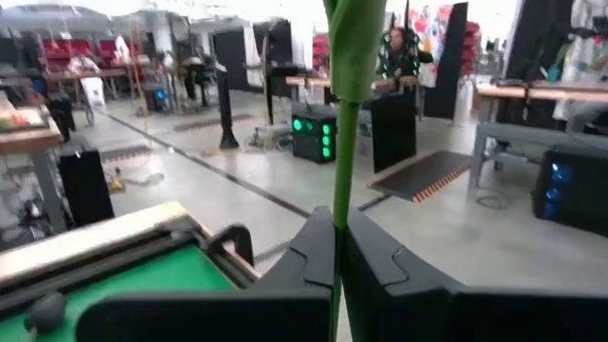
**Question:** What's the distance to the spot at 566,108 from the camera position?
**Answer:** 2.36 m

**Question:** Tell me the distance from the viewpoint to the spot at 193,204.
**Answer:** 2.59 m

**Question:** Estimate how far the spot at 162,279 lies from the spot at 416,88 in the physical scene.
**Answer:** 3.52 m

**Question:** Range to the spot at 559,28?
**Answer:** 2.58 m

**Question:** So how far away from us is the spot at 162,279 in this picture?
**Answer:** 0.45 m

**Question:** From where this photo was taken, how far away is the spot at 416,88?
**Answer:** 3.50 m

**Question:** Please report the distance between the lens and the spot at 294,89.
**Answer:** 3.84 m

